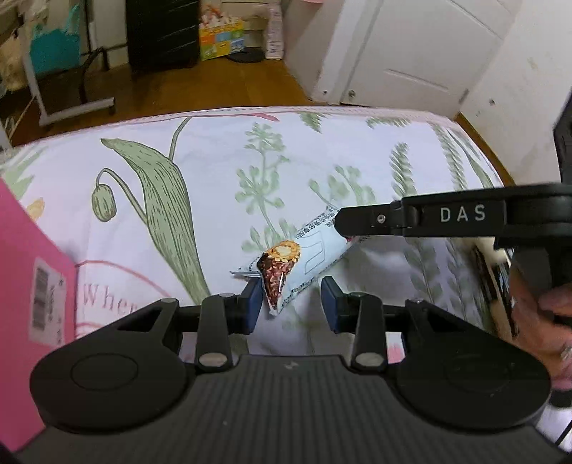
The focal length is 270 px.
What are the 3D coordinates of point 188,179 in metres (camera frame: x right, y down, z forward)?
(-0.089, -0.036, 0.221)

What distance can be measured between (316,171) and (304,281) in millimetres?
122

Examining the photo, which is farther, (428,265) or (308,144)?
(308,144)

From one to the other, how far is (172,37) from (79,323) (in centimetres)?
131.7

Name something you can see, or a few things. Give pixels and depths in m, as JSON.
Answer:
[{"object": "floral bed cover", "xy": [214, 172], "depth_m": 0.232}, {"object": "snack packet", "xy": [304, 257], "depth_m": 0.164}]

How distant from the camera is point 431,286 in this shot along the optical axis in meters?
0.206

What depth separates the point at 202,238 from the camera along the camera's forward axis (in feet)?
0.634

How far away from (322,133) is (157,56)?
3.974ft

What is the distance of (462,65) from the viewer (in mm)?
1047

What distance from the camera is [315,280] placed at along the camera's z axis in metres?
0.190

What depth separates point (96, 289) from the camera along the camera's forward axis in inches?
6.01

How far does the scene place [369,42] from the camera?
92.1cm

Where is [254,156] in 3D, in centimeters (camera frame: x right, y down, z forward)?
(-3.4, -6.2, 25.2)

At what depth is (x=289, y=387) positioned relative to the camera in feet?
0.162

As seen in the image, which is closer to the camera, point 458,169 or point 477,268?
point 477,268

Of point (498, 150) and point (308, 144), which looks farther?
point (498, 150)

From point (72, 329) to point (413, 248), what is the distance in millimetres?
284

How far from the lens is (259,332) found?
162 millimetres
